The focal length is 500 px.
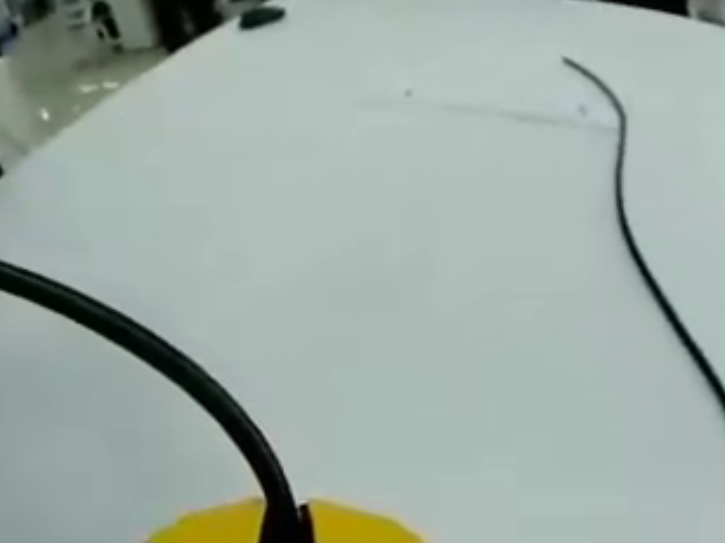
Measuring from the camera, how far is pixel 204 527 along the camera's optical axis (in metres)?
0.083

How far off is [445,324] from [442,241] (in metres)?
0.077

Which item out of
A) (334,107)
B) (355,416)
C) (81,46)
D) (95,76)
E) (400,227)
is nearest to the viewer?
(355,416)

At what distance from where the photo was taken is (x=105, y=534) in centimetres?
20.9

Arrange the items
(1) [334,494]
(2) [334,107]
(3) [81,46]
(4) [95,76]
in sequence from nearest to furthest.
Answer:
(1) [334,494] → (2) [334,107] → (4) [95,76] → (3) [81,46]

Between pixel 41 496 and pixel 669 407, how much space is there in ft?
1.178

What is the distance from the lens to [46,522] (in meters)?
0.211

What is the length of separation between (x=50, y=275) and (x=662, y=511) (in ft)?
1.556

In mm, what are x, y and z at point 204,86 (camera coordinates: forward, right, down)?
(667, -223, -272)

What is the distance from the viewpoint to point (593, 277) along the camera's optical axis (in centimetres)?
31.2

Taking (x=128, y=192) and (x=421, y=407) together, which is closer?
(x=421, y=407)

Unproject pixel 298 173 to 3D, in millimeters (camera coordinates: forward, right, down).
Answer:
(446, -57, -89)

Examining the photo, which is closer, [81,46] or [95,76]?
[95,76]

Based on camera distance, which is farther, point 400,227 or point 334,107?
point 334,107

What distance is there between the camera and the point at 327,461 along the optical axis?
24.0cm

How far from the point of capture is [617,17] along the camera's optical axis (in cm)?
75.2

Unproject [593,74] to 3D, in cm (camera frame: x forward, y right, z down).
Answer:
(55.9, 30.7, -24.4)

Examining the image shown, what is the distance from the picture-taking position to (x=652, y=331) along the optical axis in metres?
0.274

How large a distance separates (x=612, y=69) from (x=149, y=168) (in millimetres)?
593

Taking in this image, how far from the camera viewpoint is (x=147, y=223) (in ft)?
1.370

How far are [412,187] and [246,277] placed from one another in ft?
0.509

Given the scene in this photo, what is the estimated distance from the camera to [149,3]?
123.39 inches

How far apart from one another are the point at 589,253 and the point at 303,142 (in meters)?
0.296
